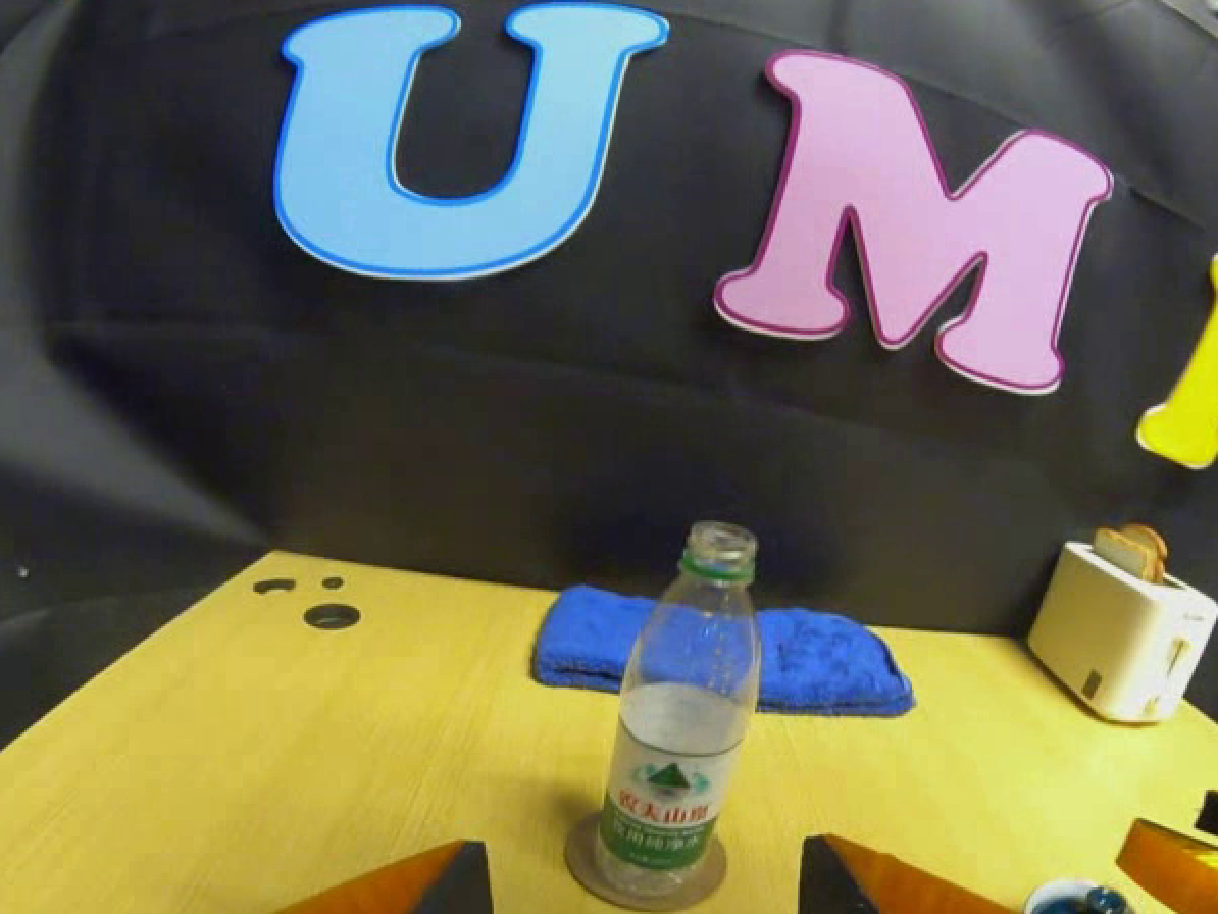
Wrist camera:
Is the bottle at <692, 678> too wide for the fingers, given they open to 2.5cm?
1. Yes 2. No
-> 1
Someone wants to drag the blue towel at <827, 668> to the round coaster at <582, 835>. Do they drag it right or left in the picture?
1. right 2. left
-> 2
The round coaster at <582, 835> is fixed. To meet it, should the blue towel at <827, 668> go farther from the camera or closer to the camera? Choose one of those two.
1. closer 2. farther
-> 1
Along the camera's axes, how far is it from the bottle at <692, 678> to the round coaster at <582, 835> in each of left/right, up/down and forward/back?
1. right by 5.8cm, down by 13.3cm and forward by 9.2cm 2. left by 5.8cm, down by 13.3cm and forward by 9.2cm 3. right by 5.8cm, up by 13.3cm and forward by 9.2cm 4. left by 5.8cm, up by 13.3cm and forward by 9.2cm
-> 2
Which way in the image, up or down, should the robot move the blue towel at <827, 668> to put it at the round coaster at <582, 835>?
1. up 2. down
-> 2
